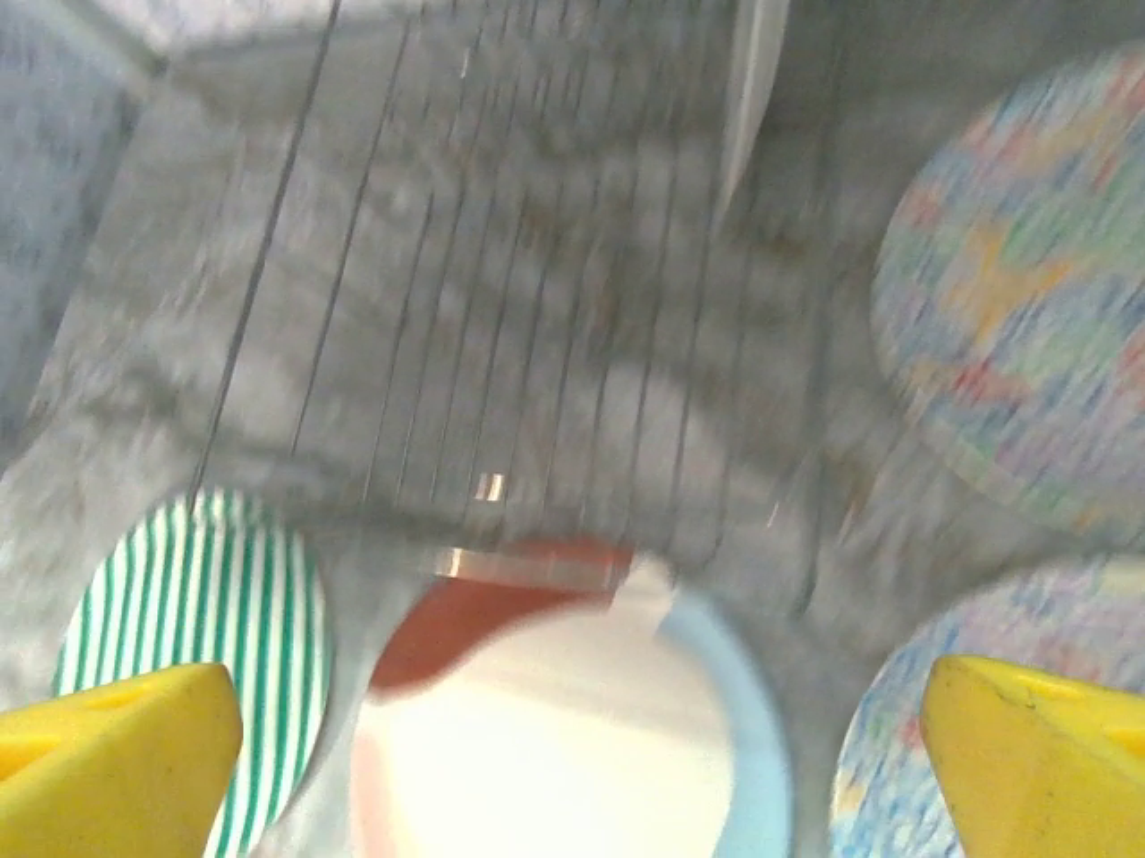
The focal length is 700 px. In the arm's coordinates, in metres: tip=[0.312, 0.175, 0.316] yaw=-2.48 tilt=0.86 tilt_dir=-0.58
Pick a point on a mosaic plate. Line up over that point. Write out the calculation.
Mosaic plate: pixel (1008, 313)
Where the gripper would land: (789, 689)
Gap right in the image ≈ 0.133 m
Gap up in the image ≈ 0.178 m
Image right, in the arm's axes = (cos(yaw), sin(yaw)) = (cos(-2.48), sin(-2.48)) = (-0.789, -0.614)
Image up, in the arm's axes = (-sin(yaw), cos(yaw)) = (0.614, -0.789)
Move = gap right × image right + gap up × image up = 0.133 × (-0.789, -0.614) + 0.178 × (0.614, -0.789) = (0.004, -0.222) m
Target = tip + move = (0.312, 0.175) + (0.004, -0.222) = (0.316, -0.047) m
Distance to move = √(0.004² + (-0.222)²) = 0.222 m
Lined up already (within 0.02 m)? 0.222 ≥ 0.02, so no
